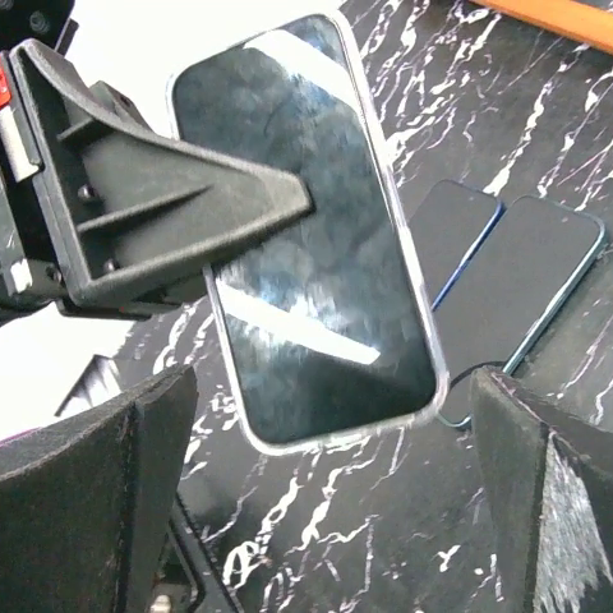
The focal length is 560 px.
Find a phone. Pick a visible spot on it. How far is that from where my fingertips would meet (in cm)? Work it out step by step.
Where the fingertips would meet: at (330, 377), depth ~ 14.9 cm
Phone: at (333, 360), depth ~ 18.6 cm
Forward = object depth - fingertip depth = 18.6 - 14.9 = 3.7 cm
Right of the fingertips ~ -0.1 cm
Down from the fingertips ~ -0.1 cm
Total distance = sqrt(forward**2 + right**2 + down**2) = sqrt(3.7**2 + (-0.1)**2 + (-0.1)**2) = 3.7 cm
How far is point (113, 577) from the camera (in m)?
0.098
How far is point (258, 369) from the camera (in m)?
0.192
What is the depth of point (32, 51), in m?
0.193
